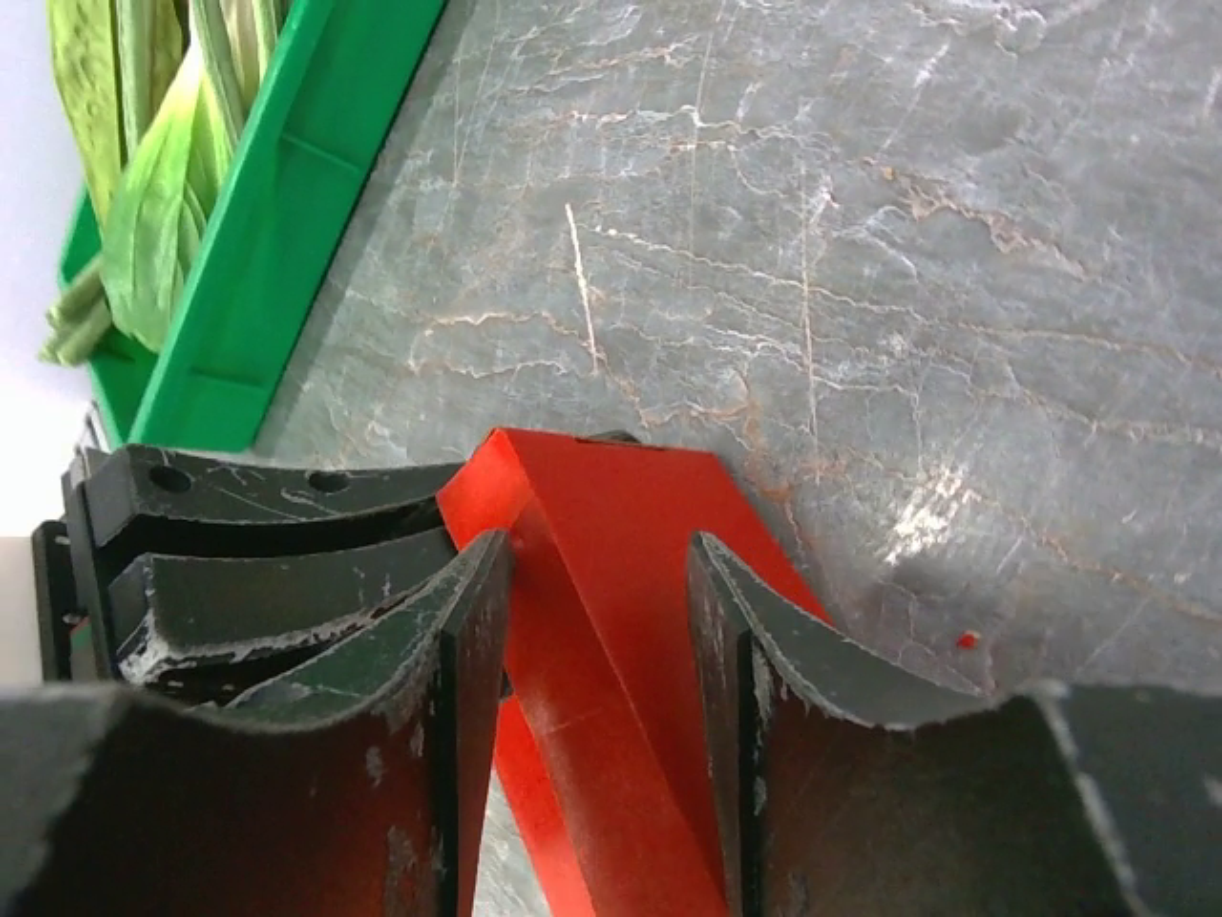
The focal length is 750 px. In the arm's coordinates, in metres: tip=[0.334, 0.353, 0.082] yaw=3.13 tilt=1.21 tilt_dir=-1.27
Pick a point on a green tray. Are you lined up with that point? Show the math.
Green tray: at (346, 58)
Spot straight below the gripper: (605, 552)
Gap right in the picture ≈ -0.169 m
Gap up in the picture ≈ 0.229 m
Picture right, in the arm's axes = (cos(yaw), sin(yaw)) = (cos(3.13), sin(3.13)) = (-1.000, 0.012)
Picture up, in the arm's axes = (-sin(yaw), cos(yaw)) = (-0.012, -1.000)
Move = gap right × picture right + gap up × picture up = -0.169 × (-1.000, 0.012) + 0.229 × (-0.012, -1.000) = (0.166, -0.231) m
Target = tip + move = (0.334, 0.353) + (0.166, -0.231) = (0.500, 0.122) m
Length of the move = √(0.166² + (-0.231)²) = 0.284 m
Lined up (within 0.02 m)? 0.284 ≥ 0.02, so no
